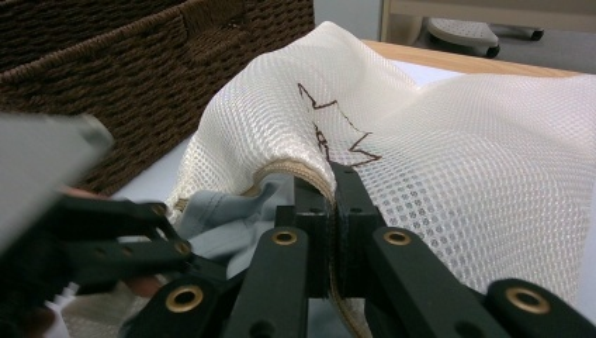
Input: I'm wondering how far the surface at x=80, y=28 is from the grey cloth at x=232, y=214.
Options: 0.213 m | 0.444 m
Output: 0.444 m
Input: Say which is nearer to the lens: the surface at x=416, y=278 or the grey cloth at x=232, y=214.
Options: the grey cloth at x=232, y=214 | the surface at x=416, y=278
Output: the surface at x=416, y=278
Input: Q: distance between the surface at x=388, y=26 and the surface at x=416, y=278?
Options: 1.554 m | 0.775 m
Output: 1.554 m
Input: What's the camera depth reading for the surface at x=31, y=69?
Options: 0.035 m | 0.204 m | 0.113 m | 0.063 m
Output: 0.204 m
Input: Along the viewing direction, how far away is the surface at x=557, y=19?
Options: 1.522 m | 2.181 m | 1.062 m | 0.741 m
Output: 1.062 m
